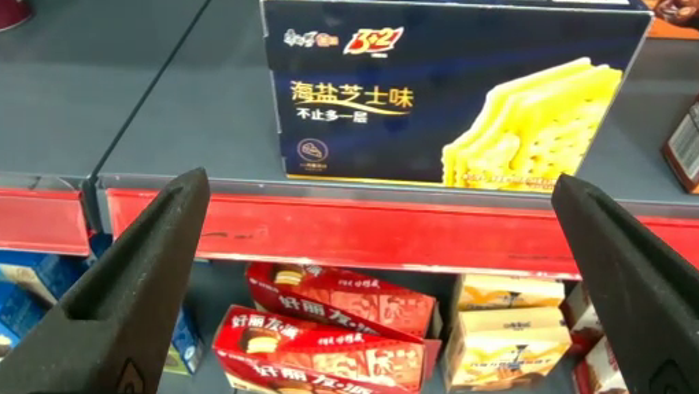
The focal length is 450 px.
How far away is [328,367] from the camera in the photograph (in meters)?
0.48

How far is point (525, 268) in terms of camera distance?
0.25m

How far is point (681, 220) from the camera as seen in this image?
23.5 centimetres

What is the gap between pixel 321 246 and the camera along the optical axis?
25.4cm

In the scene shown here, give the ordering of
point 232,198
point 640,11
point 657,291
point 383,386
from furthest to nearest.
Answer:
point 383,386, point 232,198, point 640,11, point 657,291

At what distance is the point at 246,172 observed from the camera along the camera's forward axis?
0.25 metres

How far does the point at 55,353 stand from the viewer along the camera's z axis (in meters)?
0.07

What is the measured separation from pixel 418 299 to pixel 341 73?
1.230ft

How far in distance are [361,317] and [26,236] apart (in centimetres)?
33.7

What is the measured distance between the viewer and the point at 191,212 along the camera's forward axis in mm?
107

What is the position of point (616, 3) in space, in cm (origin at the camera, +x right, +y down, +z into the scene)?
(10.4, -7.6, 17.3)

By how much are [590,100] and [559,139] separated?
0.02 meters

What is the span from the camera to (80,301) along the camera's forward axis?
7.8 cm

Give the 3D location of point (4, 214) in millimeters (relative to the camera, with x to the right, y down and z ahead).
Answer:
(-199, 10, 259)

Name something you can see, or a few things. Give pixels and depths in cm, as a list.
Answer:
- navy cracker box (450, 83): 19.8 cm

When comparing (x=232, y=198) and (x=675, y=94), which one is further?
(x=675, y=94)

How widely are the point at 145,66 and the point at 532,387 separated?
54.8 cm

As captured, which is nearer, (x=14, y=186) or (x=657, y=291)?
(x=657, y=291)
